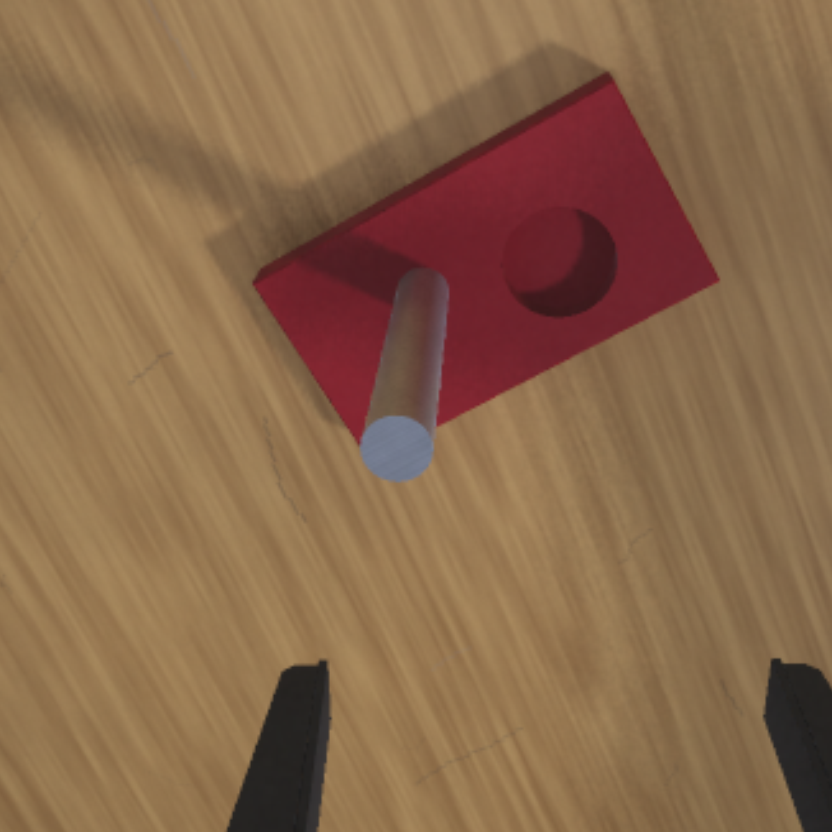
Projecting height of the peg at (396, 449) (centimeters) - 7 cm
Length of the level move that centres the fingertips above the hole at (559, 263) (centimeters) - 1 cm
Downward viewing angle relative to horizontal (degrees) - 66 degrees
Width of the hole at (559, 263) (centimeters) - 2 cm
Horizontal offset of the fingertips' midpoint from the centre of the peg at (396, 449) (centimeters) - 2 cm
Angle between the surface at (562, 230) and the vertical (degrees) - 90 degrees
